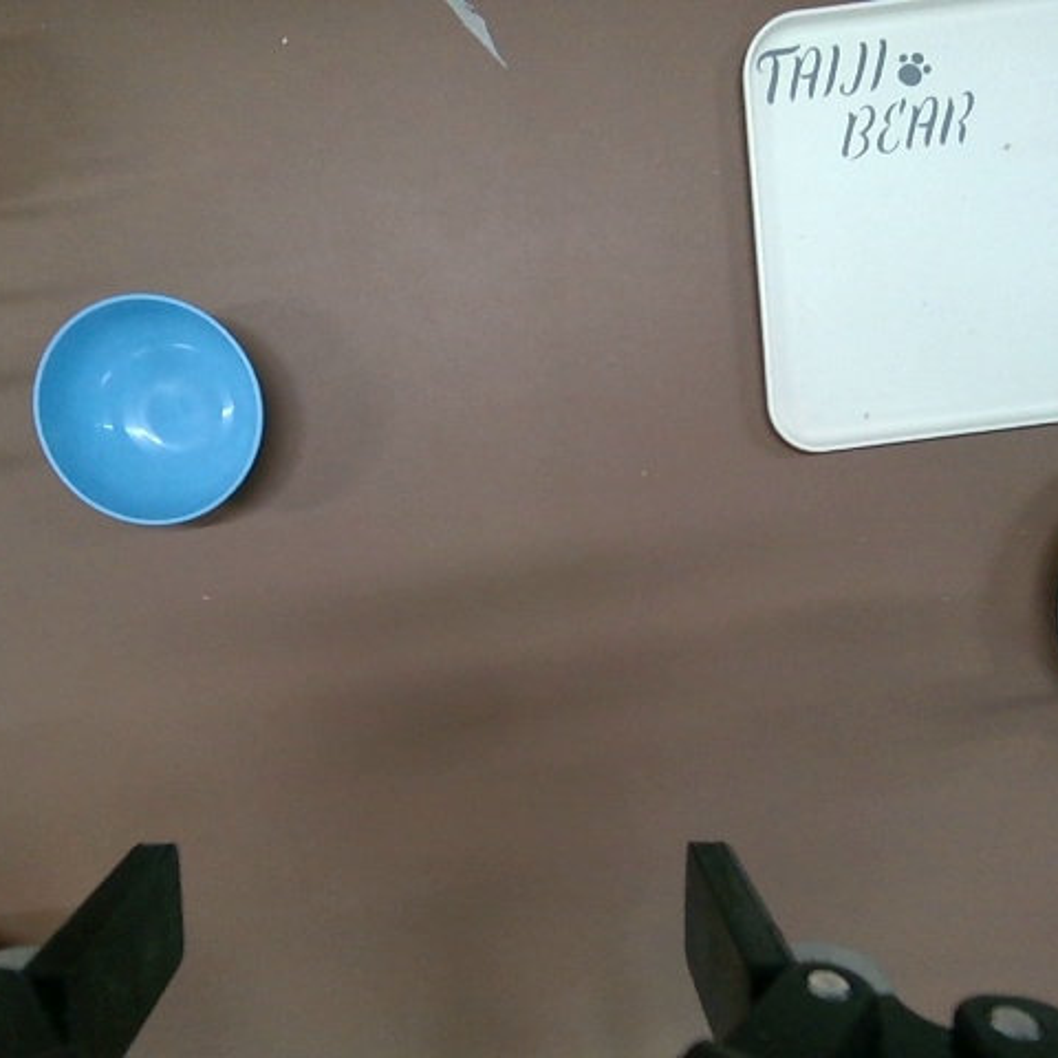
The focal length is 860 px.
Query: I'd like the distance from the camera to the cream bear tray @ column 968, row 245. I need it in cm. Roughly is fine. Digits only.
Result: 53
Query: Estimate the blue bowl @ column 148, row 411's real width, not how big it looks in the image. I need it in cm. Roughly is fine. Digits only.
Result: 13
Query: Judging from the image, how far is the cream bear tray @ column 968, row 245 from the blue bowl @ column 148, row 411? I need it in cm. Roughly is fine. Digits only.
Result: 53
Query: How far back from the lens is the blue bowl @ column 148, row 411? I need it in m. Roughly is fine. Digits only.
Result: 0.54
